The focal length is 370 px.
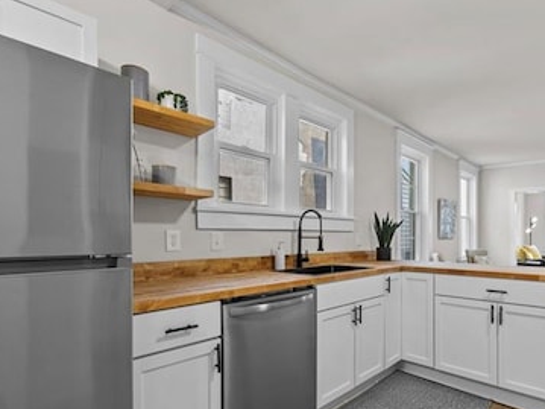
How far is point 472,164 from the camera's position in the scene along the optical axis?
636 cm

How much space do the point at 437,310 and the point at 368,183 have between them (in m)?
1.53

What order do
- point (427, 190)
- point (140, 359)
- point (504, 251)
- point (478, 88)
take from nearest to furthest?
point (140, 359) < point (478, 88) < point (427, 190) < point (504, 251)

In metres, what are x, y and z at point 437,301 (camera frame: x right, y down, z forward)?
(1.24, 0.72, 2.50)

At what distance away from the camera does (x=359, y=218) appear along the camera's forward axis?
137 inches

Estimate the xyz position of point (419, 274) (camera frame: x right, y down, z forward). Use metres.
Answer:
(1.15, 0.54, 2.64)

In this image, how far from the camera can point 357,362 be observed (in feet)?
7.58

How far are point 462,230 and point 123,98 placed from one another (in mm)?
6269

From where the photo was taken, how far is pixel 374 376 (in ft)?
8.12

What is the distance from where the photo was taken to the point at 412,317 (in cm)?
266

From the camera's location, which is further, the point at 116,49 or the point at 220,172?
the point at 220,172

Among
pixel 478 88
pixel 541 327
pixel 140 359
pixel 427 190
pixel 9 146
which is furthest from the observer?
pixel 427 190

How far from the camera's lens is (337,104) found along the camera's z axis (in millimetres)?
3307

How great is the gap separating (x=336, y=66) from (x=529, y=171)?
5245mm

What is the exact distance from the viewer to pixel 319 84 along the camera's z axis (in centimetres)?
316

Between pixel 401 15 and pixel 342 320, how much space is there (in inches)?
73.9

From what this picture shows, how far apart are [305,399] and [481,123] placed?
149 inches

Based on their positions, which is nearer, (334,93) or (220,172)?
(220,172)

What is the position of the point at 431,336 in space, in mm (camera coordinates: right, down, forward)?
(1209, 991, 2513)

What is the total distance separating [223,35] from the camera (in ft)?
8.25

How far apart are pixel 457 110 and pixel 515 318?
2.40 m

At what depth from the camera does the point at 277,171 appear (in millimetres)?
2819
